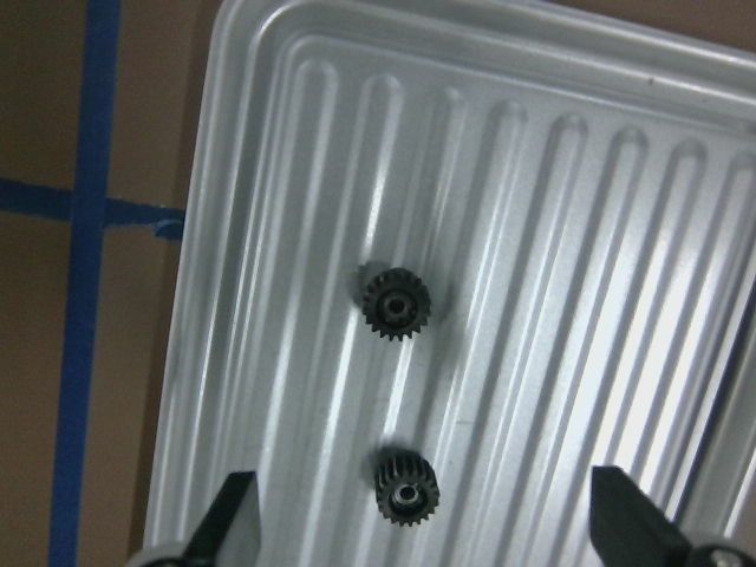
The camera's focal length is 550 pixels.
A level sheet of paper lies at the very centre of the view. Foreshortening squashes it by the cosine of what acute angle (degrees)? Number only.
12
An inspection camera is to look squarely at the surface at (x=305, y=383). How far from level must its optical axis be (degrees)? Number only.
89
